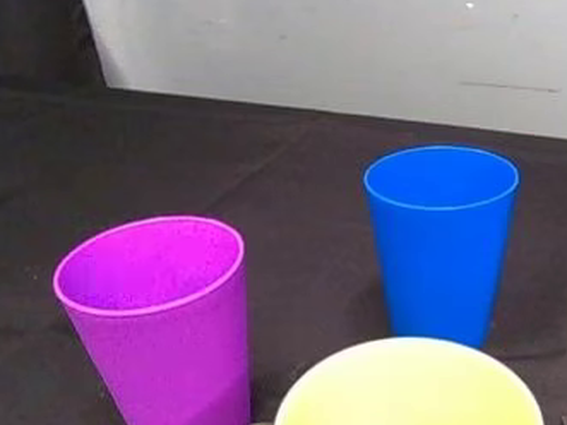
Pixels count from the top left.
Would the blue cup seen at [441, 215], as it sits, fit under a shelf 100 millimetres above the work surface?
yes
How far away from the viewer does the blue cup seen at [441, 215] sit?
Roughly 253 millimetres.
